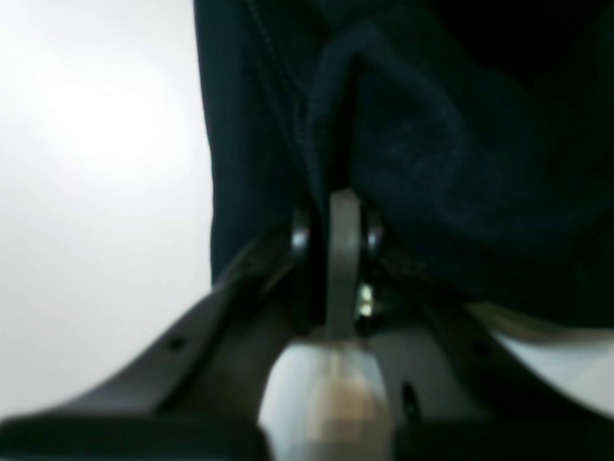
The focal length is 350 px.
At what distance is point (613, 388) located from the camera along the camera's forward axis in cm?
13.4

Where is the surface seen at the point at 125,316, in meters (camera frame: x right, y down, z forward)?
(-0.064, 0.030, 0.125)

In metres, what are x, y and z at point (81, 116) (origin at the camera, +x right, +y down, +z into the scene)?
(-0.078, -0.039, 0.126)

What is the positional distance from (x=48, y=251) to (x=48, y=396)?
0.162 ft

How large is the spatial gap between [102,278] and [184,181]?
0.04 metres

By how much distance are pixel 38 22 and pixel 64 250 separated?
0.262ft

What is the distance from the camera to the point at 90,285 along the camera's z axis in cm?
12.5

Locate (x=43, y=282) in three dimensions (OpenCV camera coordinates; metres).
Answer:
(-0.090, 0.018, 0.124)

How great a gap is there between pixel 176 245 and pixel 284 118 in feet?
0.19

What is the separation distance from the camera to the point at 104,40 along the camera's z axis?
0.13m

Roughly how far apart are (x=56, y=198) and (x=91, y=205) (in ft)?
0.04

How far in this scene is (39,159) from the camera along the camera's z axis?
124mm

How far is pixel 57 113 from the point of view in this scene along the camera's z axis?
4.93 inches

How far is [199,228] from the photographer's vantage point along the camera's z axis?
0.13 meters

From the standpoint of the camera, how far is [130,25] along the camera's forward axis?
0.13 metres

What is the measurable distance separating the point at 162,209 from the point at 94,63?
0.06 meters

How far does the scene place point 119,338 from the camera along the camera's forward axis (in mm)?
125

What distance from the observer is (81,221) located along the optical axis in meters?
0.12
